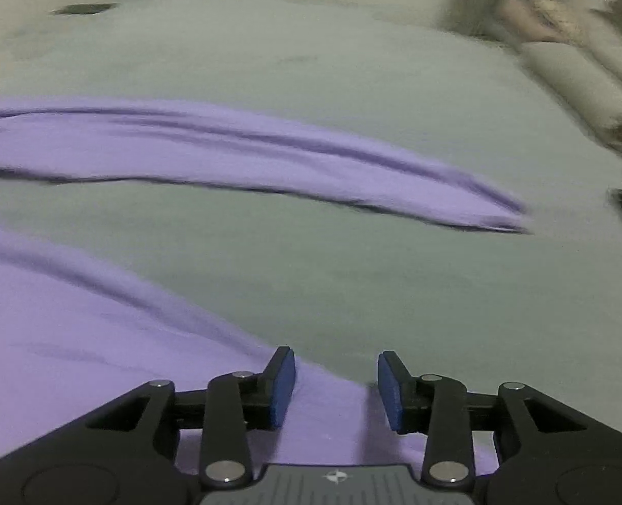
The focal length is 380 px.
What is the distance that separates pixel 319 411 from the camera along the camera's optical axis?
143 millimetres

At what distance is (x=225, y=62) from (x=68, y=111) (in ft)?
0.749

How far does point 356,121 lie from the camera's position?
0.372 metres

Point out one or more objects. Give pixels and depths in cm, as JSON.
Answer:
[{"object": "trouser leg", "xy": [52, 324], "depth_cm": 15.3}]

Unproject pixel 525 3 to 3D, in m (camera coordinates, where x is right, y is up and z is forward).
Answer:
(1.135, 1.389, 1.495)

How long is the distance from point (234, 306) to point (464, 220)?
0.187 meters

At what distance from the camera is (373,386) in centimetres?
16.8

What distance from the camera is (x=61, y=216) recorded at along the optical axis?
0.213 m

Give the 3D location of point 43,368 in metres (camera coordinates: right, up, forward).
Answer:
(-0.122, -0.050, 0.135)

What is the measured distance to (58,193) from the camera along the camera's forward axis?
0.229m

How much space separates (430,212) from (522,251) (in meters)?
0.083

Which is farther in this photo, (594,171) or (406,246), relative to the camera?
(594,171)

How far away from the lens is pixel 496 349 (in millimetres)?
196

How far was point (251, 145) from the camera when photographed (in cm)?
29.5

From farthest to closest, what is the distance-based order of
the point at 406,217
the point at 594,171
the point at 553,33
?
1. the point at 553,33
2. the point at 594,171
3. the point at 406,217

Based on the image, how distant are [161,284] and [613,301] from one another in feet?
1.129

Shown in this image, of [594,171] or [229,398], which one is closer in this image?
[229,398]

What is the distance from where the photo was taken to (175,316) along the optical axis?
0.557 feet
